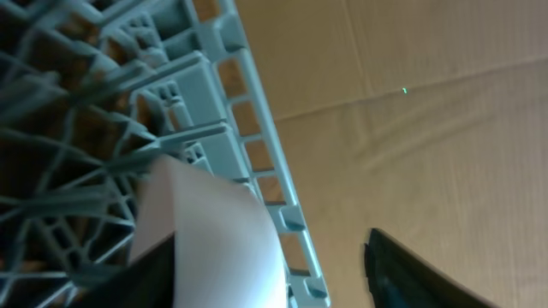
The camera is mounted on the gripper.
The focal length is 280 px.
In this photo, of point [215, 99] and point [408, 267], the one closer to the camera is point [408, 267].
Point [506, 81] has a depth from the camera of 29.3 cm.
The distance between the lens and point [518, 85] is 29.0 cm.
The distance separating point [408, 267] and point [492, 59] is roughly 32.4 cm.
The camera is separated from point [336, 191] by 43.1 cm.
Point [492, 59] appears at a camera distance of 28.9 cm.
Point [336, 191] and point [506, 81] sit about 24.4 cm from each other.
